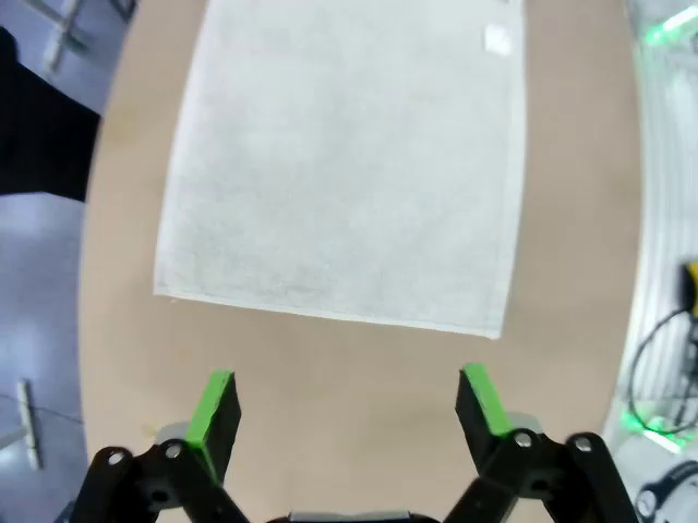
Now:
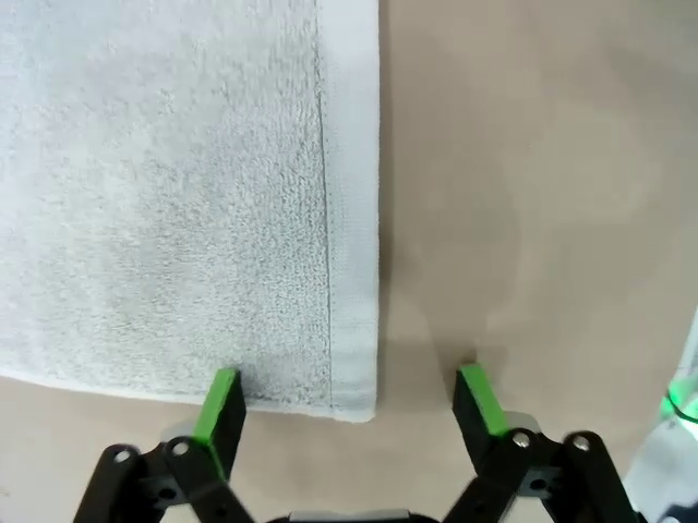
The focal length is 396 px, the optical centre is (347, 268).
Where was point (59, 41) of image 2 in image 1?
[401, 156]
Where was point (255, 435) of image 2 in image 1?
[446, 347]
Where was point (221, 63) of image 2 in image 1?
[472, 193]
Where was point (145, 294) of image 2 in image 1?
[419, 272]
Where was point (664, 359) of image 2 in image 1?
[617, 334]
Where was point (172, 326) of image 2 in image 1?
[427, 287]
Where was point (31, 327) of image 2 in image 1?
[332, 281]
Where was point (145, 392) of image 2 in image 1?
[397, 321]
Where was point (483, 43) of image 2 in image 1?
[550, 202]
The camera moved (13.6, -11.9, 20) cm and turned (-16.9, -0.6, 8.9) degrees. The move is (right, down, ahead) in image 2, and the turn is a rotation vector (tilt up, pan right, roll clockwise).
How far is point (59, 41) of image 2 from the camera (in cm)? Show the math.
Same point in image 1: (401, 156)
Lens distortion: too large to triangulate
Depth by eye: about 10.1 cm
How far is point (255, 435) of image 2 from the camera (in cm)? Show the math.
Same point in image 1: (446, 347)
Lens distortion: too large to triangulate
Depth by eye: about 15.7 cm
